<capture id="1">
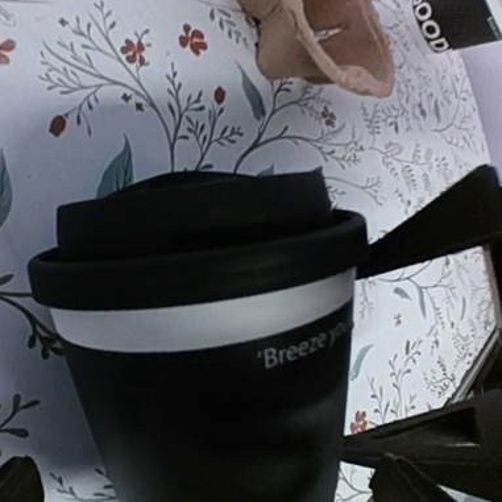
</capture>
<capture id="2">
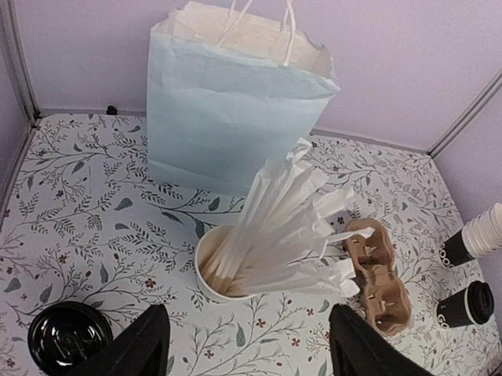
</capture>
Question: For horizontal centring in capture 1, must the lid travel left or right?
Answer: right

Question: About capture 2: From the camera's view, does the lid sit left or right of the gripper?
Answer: left

